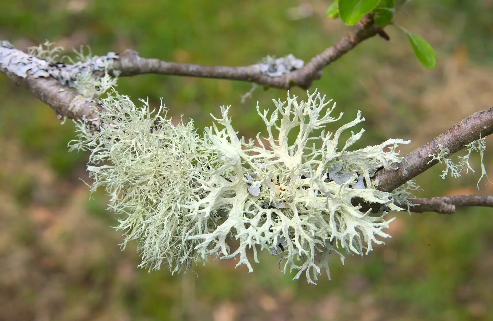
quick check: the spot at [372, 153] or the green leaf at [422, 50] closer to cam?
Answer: the spot at [372, 153]
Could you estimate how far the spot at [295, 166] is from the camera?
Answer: about 0.149 m
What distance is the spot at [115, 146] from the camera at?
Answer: about 0.153 m
